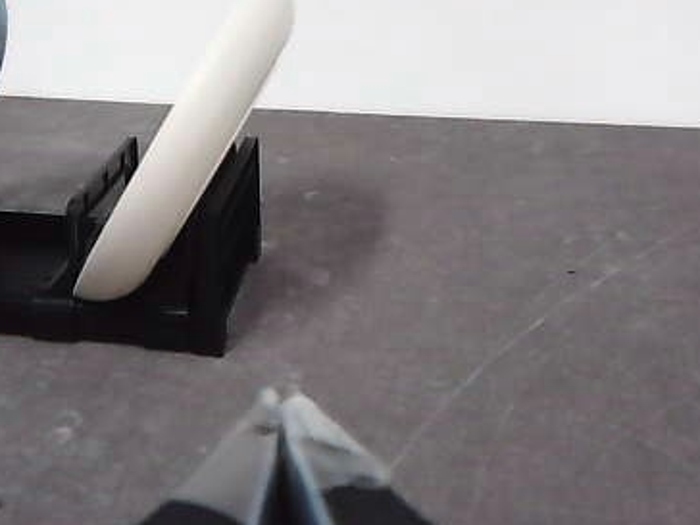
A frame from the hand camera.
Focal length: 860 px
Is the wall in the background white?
Yes, the wall in the background is white.
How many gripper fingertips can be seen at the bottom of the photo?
Two fingertips
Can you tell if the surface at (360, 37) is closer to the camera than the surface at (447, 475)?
No.
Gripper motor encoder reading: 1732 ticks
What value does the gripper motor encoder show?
The gripper motor encoder shows 1732 ticks.
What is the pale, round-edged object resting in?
A black rack
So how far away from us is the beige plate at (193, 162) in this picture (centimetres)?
37.0cm.
